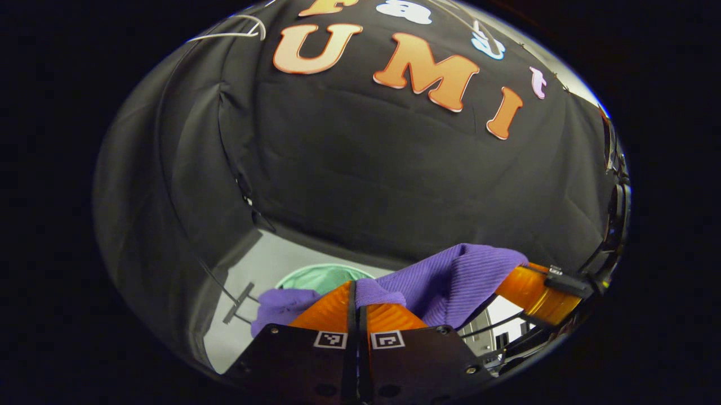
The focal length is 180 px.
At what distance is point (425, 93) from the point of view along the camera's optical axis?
1.493 feet

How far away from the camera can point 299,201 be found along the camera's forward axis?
0.822 m

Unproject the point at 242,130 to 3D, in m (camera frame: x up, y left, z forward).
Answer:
(0.397, 0.540, 0.633)

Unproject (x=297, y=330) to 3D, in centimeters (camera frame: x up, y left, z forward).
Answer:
(-7.0, 3.0, 6.4)

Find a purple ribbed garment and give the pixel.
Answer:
[453, 275]

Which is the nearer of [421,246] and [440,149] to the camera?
[440,149]

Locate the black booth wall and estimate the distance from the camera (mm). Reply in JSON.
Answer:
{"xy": [394, 169], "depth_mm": 653}

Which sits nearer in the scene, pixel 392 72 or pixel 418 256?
pixel 392 72

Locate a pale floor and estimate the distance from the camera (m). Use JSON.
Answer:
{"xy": [265, 264], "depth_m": 0.786}

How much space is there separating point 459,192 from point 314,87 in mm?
745

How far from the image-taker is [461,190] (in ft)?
2.209

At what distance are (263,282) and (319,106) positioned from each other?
89.7 cm

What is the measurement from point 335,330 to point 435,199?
0.732 m

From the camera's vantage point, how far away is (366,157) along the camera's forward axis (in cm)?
64.1

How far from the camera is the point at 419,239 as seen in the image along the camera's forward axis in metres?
0.873

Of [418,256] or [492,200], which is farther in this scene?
[418,256]

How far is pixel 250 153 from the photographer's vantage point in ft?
2.359

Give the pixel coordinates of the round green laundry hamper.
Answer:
(324, 277)

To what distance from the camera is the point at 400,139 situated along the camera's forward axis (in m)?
0.576

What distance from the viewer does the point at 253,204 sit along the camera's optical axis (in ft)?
2.967

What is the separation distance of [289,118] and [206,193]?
511 millimetres
